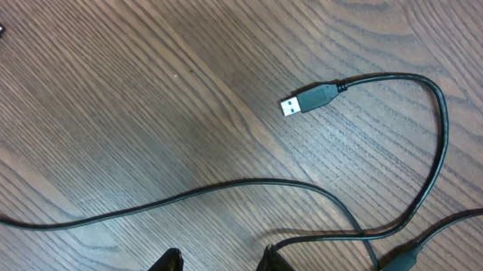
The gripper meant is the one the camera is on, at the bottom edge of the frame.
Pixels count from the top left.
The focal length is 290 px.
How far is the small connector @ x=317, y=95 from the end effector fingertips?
16.1 cm

